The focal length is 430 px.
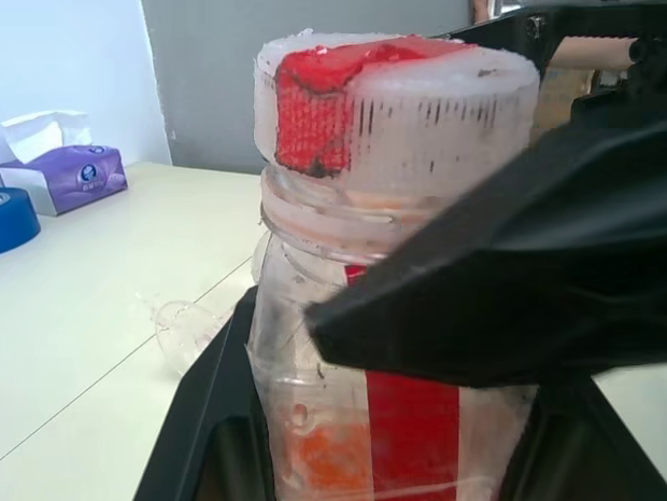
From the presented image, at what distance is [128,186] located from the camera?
63.9cm

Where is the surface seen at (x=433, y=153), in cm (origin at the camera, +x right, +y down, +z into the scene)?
(1.3, -1.2, 5.4)

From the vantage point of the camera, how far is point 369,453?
0.202 ft

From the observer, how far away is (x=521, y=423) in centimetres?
6.2

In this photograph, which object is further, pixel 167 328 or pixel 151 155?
pixel 151 155

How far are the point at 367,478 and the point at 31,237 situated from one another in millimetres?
547

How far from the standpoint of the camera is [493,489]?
0.214ft

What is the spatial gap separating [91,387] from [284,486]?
0.26 metres

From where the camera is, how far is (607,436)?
2.25 inches

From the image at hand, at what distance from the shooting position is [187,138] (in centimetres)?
78.1

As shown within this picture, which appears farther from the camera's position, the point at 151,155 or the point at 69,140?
the point at 151,155

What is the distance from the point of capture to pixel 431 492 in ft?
0.21

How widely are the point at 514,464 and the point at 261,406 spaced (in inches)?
1.54

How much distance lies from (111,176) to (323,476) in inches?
25.00

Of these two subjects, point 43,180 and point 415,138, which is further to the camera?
point 43,180

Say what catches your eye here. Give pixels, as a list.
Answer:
- bottle (300, 420)

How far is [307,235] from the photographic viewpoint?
0.194ft

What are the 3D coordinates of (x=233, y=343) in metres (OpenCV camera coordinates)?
(-0.016, 0.015, 0.069)
